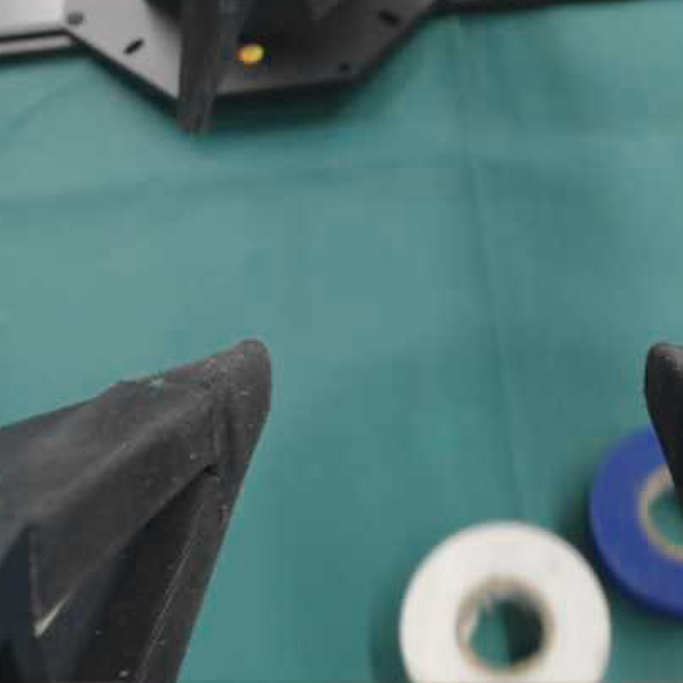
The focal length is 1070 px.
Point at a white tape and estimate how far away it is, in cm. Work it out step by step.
Position in the image: (498, 561)
Opposite edges: (404, 603), (606, 603)
Span in pixels = 606 - 404 = 202 px
Physical span ~ 7.5 cm
Distance = focal length * physical span / span in pixels = 1070 * 7.5 / 202 = 39.7 cm
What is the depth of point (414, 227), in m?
0.51
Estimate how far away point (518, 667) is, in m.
0.40
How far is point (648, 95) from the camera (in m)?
0.55
